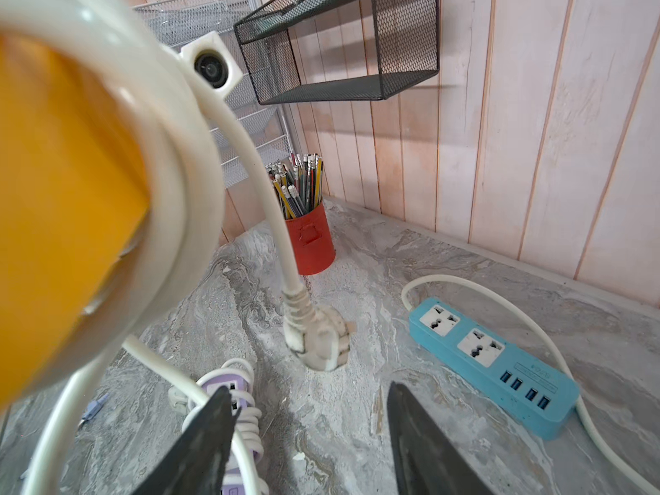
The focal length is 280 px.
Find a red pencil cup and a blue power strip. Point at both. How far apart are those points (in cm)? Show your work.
Red pencil cup: pixel (309, 229), depth ~ 47.7 cm
Blue power strip: pixel (524, 384), depth ~ 26.8 cm
Gap in the image plane ~ 25.5 cm
Depth gap = 47.7 - 26.8 = 20.9 cm
Straight-line distance = sqrt(gap in the image plane**2 + depth gap**2) = sqrt(25.5**2 + 20.9**2) = 33.0 cm
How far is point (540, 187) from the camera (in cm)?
38.8
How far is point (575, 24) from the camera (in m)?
0.295
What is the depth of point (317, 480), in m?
0.278
